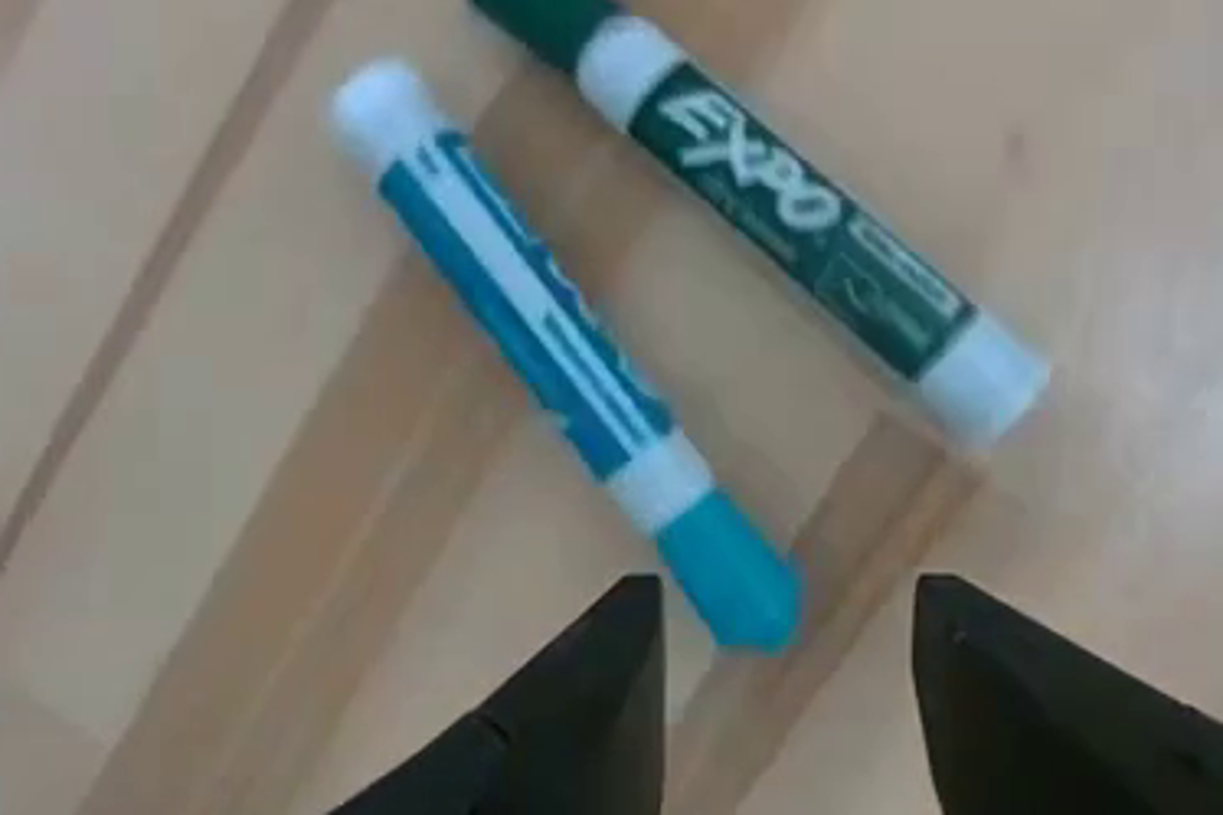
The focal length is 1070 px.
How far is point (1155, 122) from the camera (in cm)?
17.7
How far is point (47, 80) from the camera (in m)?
0.200
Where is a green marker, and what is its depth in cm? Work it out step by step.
Pixel: (913, 319)
Edge pixels: (720, 210), (782, 138)
Size in the image = √((782 - 720)² + (210 - 138)²) = 95 px
Real size ≈ 1.5 cm
Distance from the camera = focal length × real size / size in the image = 1070 × 1.5 / 95 = 16.9 cm
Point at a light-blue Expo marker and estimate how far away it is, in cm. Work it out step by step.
Pixel: (397, 132)
Edge pixels: (354, 77), (784, 643)
Size in the image = √((784 - 354)² + (643 - 77)²) = 711 px
Real size ≈ 11.9 cm
Distance from the camera = focal length × real size / size in the image = 1070 × 11.9 / 711 = 17.9 cm
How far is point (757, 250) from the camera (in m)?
0.187
